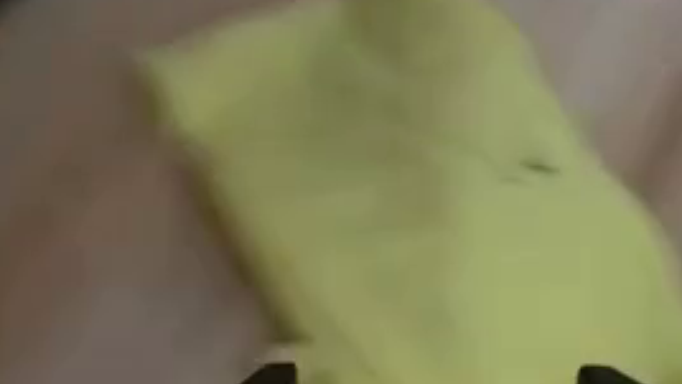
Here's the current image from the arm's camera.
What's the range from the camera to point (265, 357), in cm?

29.6 cm

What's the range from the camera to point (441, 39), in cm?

36.3 cm

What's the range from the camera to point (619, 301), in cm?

34.8 cm

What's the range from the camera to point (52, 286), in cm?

27.9 cm

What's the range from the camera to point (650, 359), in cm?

35.0 cm

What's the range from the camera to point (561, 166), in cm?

36.3 cm

